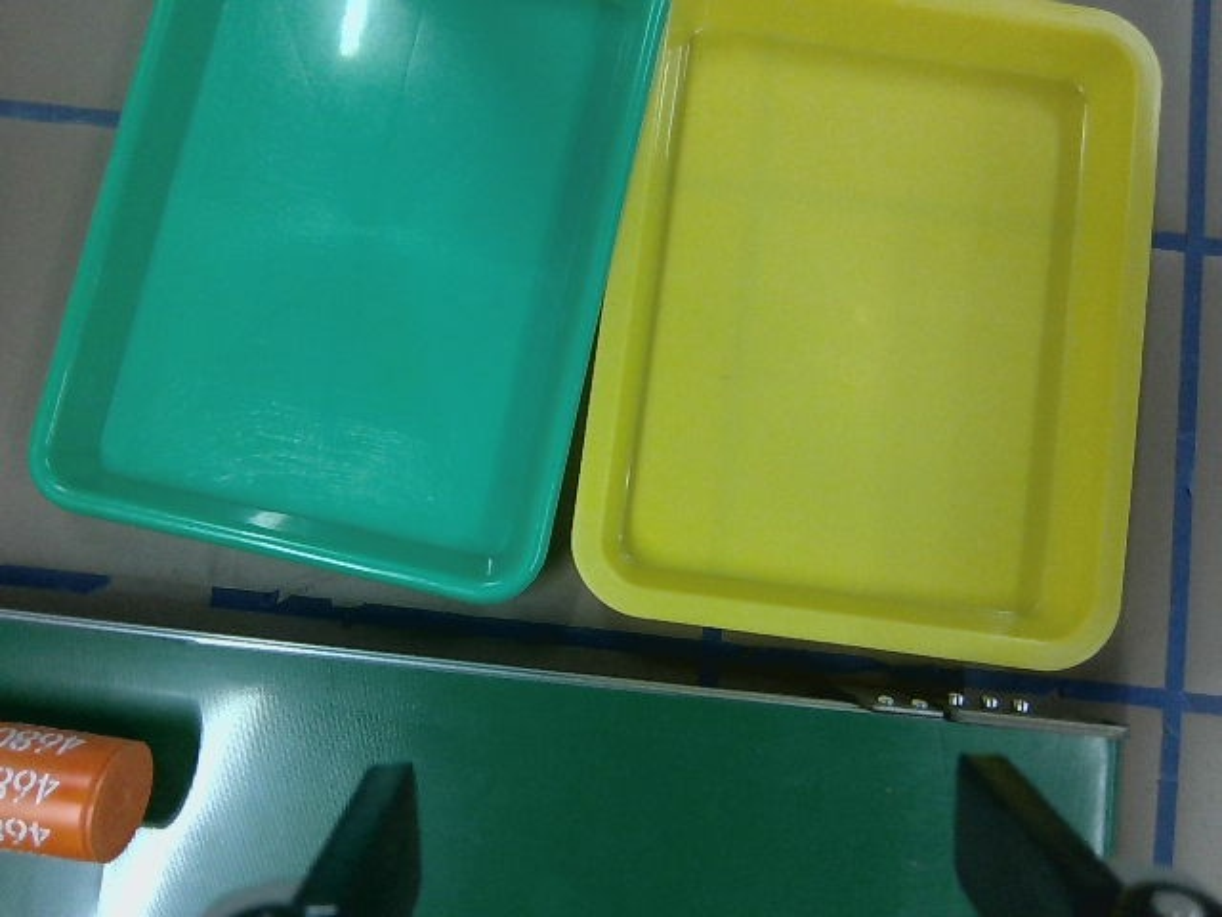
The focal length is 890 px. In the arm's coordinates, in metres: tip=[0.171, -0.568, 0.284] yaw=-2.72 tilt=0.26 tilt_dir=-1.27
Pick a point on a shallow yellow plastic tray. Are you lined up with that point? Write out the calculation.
Shallow yellow plastic tray: at (863, 402)
Spot straight below the gripper: (626, 663)
Error right in the picture ≈ 0.123 m
Error up in the picture ≈ 0.127 m
Picture right, in the arm's axes = (cos(yaw), sin(yaw)) = (cos(-2.72), sin(-2.72)) = (-0.912, -0.409)
Picture up, in the arm's axes = (-sin(yaw), cos(yaw)) = (0.409, -0.912)
Move = error right × picture right + error up × picture up = 0.123 × (-0.912, -0.409) + 0.127 × (0.409, -0.912) = (-0.060, -0.166) m
Target = tip + move = (0.171, -0.568) + (-0.060, -0.166) = (0.111, -0.734) m
Length of the move = √((-0.060)² + (-0.166)²) = 0.177 m
Lined up (within 0.02 m)? 0.177 ≥ 0.02, so no
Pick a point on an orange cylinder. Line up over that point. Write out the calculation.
Orange cylinder: at (73, 788)
Spot straight below the gripper: (626, 663)
Error right in the picture ≈ -0.215 m
Error up in the picture ≈ -0.037 m
Picture right, in the arm's axes = (cos(yaw), sin(yaw)) = (cos(-2.72), sin(-2.72)) = (-0.912, -0.409)
Picture up, in the arm's axes = (-sin(yaw), cos(yaw)) = (0.409, -0.912)
Move = error right × picture right + error up × picture up = -0.215 × (-0.912, -0.409) + (-0.037) × (0.409, -0.912) = (0.181, 0.122) m
Target = tip + move = (0.171, -0.568) + (0.181, 0.122) = (0.352, -0.446) m
Length of the move = √(0.181² + 0.122²) = 0.218 m
Lined up before the move (within 0.02 m)? 0.218 ≥ 0.02, so no
